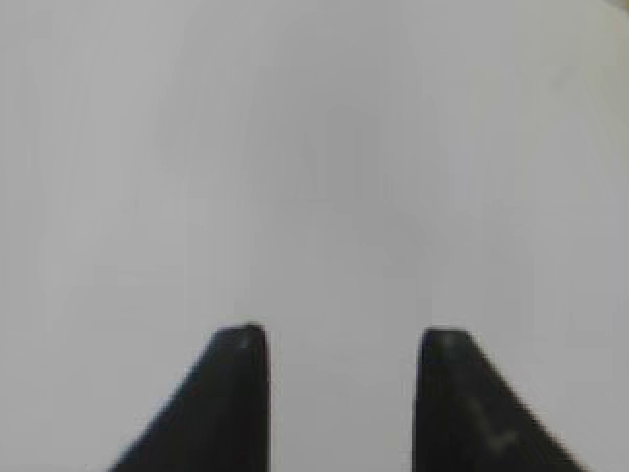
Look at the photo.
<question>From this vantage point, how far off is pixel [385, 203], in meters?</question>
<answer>0.367 meters</answer>
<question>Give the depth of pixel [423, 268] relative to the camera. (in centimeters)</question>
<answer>35.1 centimeters</answer>
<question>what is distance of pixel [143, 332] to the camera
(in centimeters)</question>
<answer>33.6 centimeters</answer>
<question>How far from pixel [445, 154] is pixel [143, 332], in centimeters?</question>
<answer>13.0 centimeters</answer>
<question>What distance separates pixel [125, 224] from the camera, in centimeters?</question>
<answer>36.1 centimeters</answer>
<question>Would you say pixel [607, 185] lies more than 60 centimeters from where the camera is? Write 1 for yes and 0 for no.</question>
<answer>0</answer>
